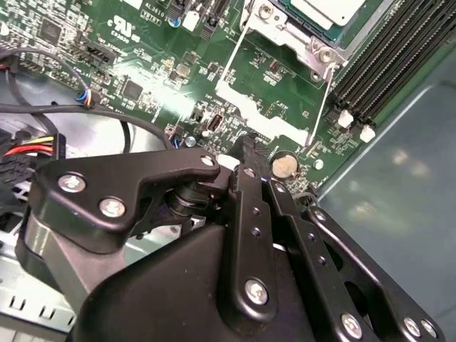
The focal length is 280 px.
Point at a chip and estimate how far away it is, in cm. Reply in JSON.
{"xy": [50, 32], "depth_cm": 17.4}
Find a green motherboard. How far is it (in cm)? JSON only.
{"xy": [155, 73], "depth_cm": 18.7}
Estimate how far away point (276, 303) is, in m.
0.065
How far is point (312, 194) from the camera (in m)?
0.221
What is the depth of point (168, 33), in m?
0.175
